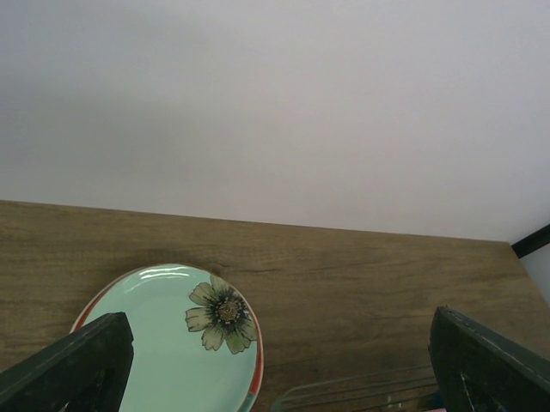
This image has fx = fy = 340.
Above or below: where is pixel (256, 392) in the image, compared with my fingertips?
below

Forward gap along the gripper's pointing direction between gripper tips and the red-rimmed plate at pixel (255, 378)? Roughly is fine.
approx. 20 cm

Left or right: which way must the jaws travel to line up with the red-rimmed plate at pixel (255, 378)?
left

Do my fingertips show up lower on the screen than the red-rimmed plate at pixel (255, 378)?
no

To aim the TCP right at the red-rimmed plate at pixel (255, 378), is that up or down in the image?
down

